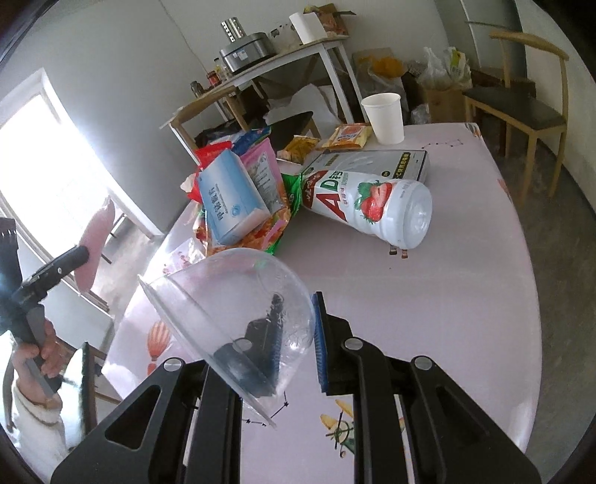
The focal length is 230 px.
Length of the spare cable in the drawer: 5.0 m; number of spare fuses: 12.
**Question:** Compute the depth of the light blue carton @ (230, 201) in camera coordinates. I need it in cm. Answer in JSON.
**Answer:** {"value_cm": 28.2}

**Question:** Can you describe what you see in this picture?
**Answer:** A black gripper is holding a clear plastic cup above a pale table with snack packets, a bottle lying on its side and a white cup, while a hand at the left holds another gripper with a pink object.

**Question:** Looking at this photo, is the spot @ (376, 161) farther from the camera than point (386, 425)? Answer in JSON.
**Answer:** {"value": true}

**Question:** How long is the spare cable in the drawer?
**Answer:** 5.0 m

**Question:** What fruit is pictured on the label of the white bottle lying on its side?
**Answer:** The label shows red strawberries.

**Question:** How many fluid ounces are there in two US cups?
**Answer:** Two US cups equal 16 US fluid ounces.

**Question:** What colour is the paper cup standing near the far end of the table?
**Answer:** The cup is white.

